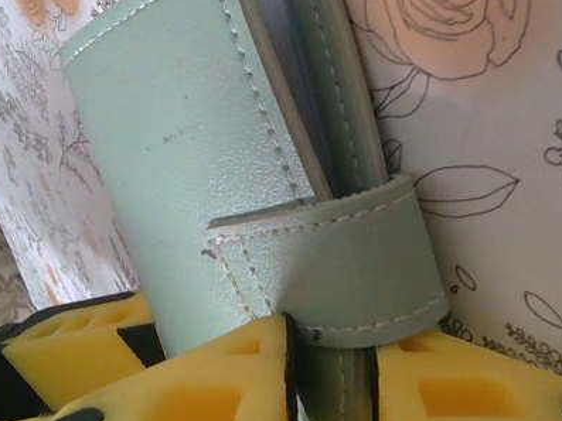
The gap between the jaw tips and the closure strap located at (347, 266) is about 0.021 m.
